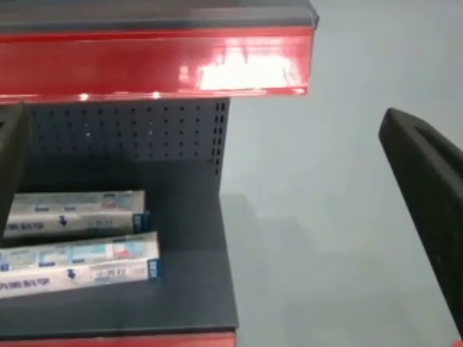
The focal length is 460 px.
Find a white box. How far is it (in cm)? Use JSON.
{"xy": [62, 266], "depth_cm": 58.7}
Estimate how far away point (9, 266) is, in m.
0.584
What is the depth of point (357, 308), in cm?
118.8
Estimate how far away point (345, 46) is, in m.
2.054
